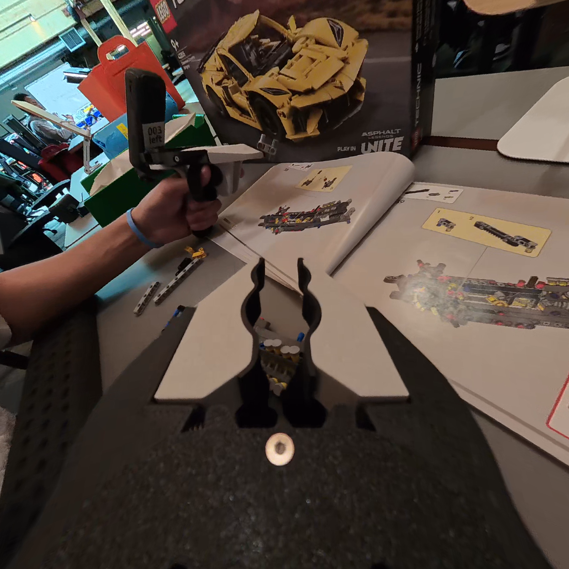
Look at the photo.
<question>Which of these two is further from the camera: pixel x=506, y=196, pixel x=201, y=417?</question>
<answer>pixel x=506, y=196</answer>
<question>Tell me the distance from the viewpoint to pixel x=344, y=392. (Unit: millimeters)</question>
<answer>roughly 65 mm</answer>
<question>What is the distance between the camera and pixel x=168, y=346? (Unit: millimeters)</question>
<answer>roughly 78 mm</answer>
<question>distance camera pixel x=205, y=460
(Unit: millimeters)</question>
<answer>roughly 48 mm</answer>
